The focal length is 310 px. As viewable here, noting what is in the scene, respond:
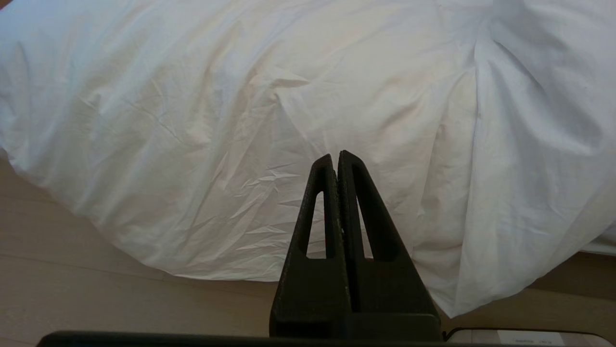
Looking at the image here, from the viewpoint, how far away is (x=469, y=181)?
0.410 meters

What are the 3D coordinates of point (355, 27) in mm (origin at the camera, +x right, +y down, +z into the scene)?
(70, -232, 483)

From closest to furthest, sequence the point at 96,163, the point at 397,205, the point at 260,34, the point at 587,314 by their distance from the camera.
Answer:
the point at 397,205, the point at 260,34, the point at 96,163, the point at 587,314

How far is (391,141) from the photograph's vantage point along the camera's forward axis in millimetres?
408

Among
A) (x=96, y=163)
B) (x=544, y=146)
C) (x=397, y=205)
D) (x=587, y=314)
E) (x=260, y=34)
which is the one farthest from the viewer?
(x=587, y=314)

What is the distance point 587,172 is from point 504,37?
0.698ft

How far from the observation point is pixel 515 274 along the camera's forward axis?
0.402 metres

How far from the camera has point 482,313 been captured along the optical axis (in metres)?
0.789

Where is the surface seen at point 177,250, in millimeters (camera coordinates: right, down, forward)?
(-232, 127, 544)

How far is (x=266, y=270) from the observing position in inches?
21.83

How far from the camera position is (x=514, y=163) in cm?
38.9

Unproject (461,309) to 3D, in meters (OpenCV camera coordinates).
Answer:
(0.224, 0.195, 0.459)

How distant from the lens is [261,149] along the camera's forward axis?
468mm

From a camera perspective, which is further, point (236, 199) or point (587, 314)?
point (587, 314)

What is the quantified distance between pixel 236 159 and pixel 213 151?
37 mm

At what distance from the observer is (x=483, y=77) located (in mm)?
412

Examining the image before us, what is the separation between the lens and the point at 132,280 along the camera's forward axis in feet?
2.875

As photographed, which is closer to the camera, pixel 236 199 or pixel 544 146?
pixel 544 146

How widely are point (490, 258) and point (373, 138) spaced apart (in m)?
0.220

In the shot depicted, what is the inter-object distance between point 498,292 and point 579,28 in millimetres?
333

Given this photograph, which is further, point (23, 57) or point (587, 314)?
point (587, 314)

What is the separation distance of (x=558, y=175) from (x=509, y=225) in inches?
3.22

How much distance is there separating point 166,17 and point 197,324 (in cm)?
71.8
